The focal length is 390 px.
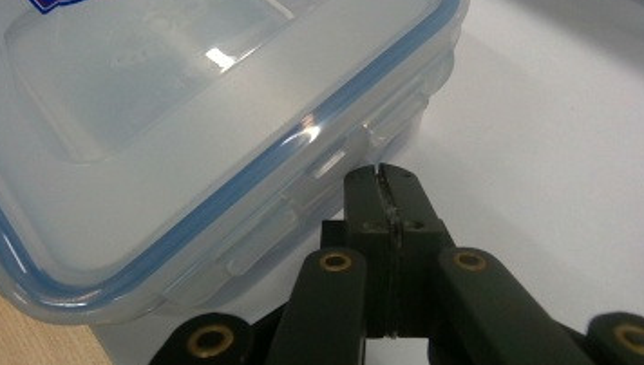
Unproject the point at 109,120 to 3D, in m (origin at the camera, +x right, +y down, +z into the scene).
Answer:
(-0.094, -0.028, 0.178)

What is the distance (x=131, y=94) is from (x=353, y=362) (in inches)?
6.79

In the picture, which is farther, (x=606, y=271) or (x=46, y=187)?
(x=46, y=187)

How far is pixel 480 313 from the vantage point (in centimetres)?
5.7

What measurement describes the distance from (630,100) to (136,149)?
207 millimetres

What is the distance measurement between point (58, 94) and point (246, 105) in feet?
0.287

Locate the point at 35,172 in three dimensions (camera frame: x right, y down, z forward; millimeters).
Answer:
(-120, -4, 170)

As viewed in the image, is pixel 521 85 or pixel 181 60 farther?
pixel 181 60

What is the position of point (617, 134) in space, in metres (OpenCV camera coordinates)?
(0.116, -0.019, 0.147)

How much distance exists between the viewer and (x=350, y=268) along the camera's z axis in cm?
7.0

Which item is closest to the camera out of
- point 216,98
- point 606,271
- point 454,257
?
point 454,257

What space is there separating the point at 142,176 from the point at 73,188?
0.092 feet

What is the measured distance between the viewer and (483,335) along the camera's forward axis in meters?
0.053

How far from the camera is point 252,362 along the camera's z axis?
56mm

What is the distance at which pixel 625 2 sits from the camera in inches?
6.74

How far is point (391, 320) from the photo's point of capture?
0.260 ft

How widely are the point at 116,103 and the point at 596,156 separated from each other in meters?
0.203

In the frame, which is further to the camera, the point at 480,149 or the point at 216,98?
the point at 216,98

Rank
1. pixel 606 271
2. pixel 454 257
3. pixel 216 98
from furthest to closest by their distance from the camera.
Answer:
pixel 216 98
pixel 606 271
pixel 454 257

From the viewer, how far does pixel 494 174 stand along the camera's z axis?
147 mm

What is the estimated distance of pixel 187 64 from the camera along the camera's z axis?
18.6 centimetres

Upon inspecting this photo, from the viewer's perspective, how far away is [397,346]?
128 mm

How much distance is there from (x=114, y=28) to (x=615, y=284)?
240mm
